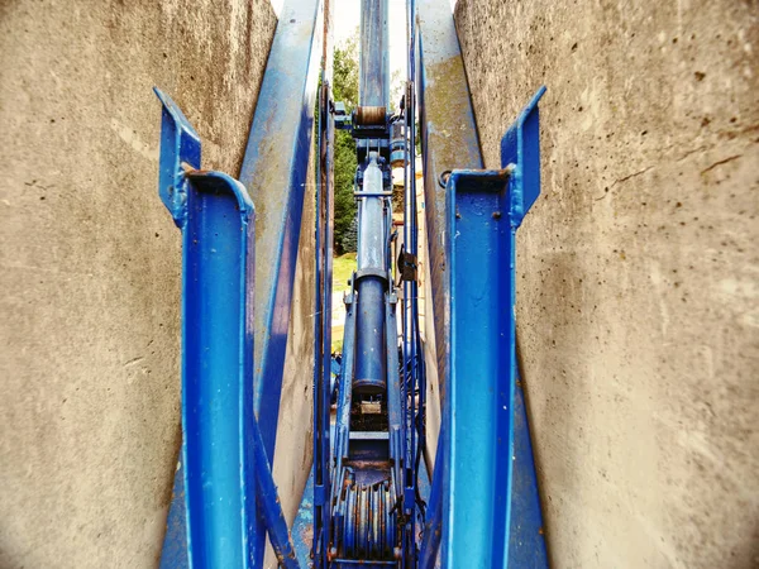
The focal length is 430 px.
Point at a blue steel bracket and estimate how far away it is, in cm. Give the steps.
Pixel: (523, 159)
Opposite edges: (518, 225), (540, 87)
Size in pixels = √((540 − 518)² + (225 − 87)²) = 140 px
Physical size ≈ 18.7 cm
Depth = focal length × physical size ÷ size in pixels = 430 × 18.7 ÷ 140 = 57.4 cm
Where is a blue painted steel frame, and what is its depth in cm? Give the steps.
Pixel: (213, 344)
Opposite edges: (167, 97), (224, 564)
Size in pixels = √((224 − 167)² + (564 − 97)²) = 470 px
Physical size ≈ 66.1 cm
Depth = focal length × physical size ÷ size in pixels = 430 × 66.1 ÷ 470 = 60.5 cm
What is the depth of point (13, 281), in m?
0.51
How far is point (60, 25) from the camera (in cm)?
56.4
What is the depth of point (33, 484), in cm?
52.8
